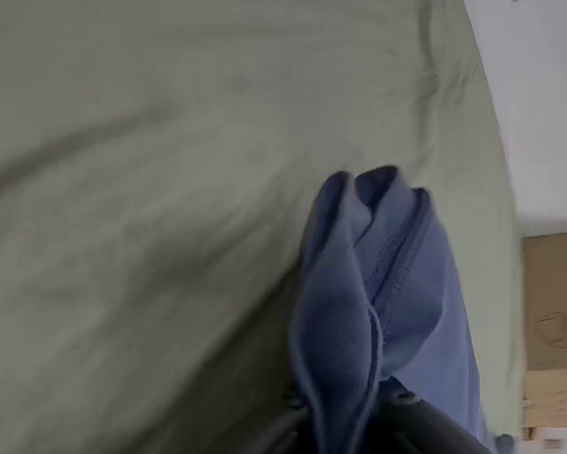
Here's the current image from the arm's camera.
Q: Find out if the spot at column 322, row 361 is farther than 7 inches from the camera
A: no
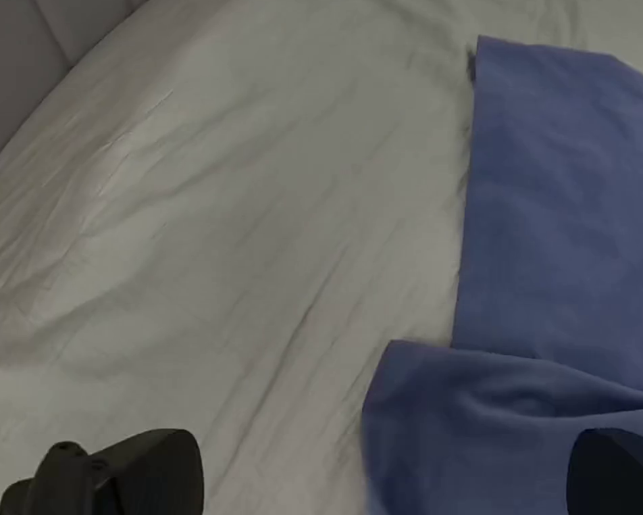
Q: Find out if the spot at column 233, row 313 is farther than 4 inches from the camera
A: yes
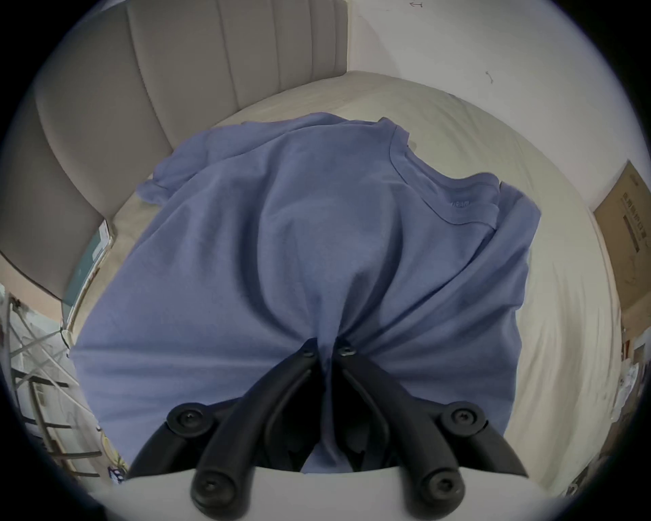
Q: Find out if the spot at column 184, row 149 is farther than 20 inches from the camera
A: no
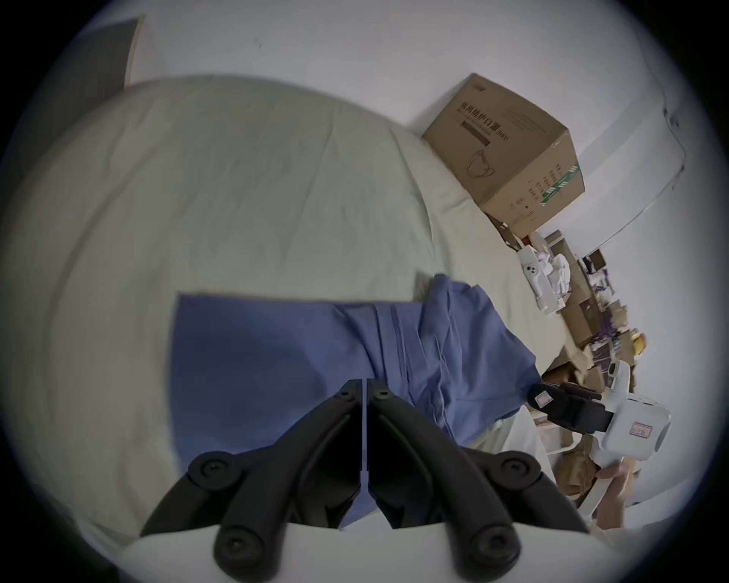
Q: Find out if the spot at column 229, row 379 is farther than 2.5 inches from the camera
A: yes
